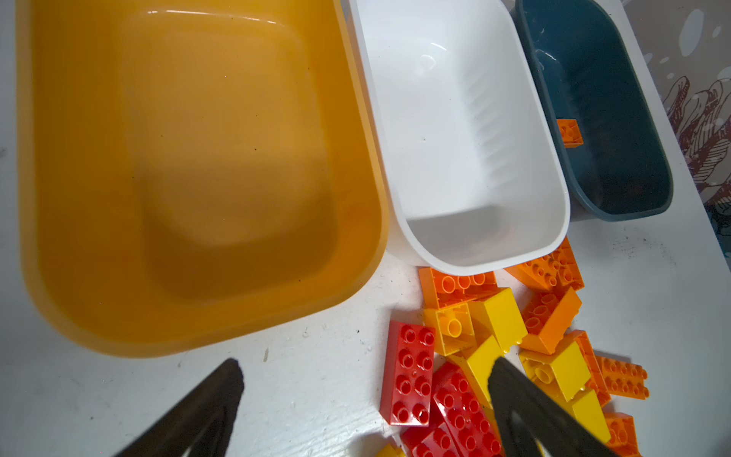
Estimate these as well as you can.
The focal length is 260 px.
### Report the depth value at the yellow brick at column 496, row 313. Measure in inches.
roughly 8.2 inches

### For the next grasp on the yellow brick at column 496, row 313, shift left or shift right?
right

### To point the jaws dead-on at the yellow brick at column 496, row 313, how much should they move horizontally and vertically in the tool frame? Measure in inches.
4.2 inches to the right and 2.6 inches down

